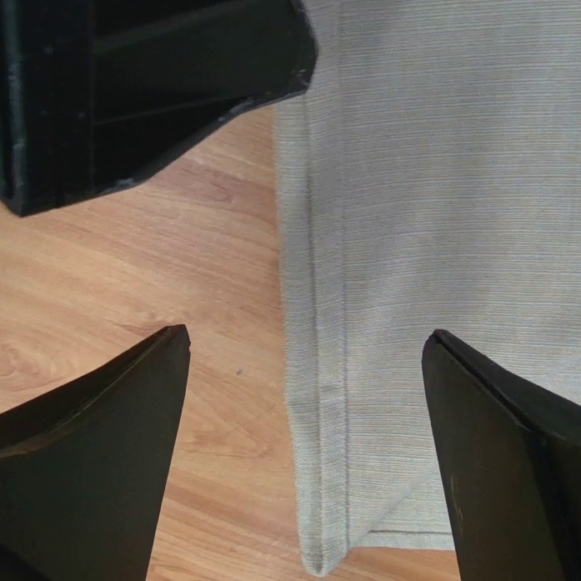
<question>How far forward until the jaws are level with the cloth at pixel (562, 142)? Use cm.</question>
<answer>6.1</answer>
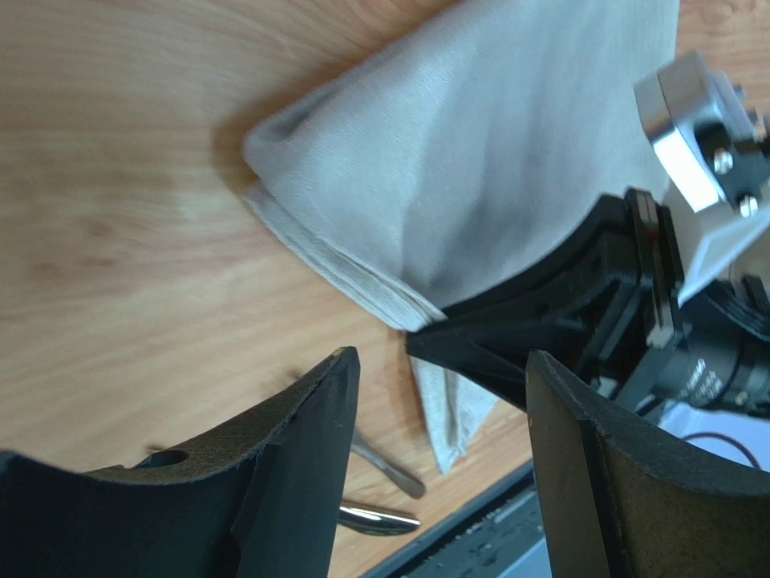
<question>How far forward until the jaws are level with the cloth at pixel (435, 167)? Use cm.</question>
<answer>11.6</answer>
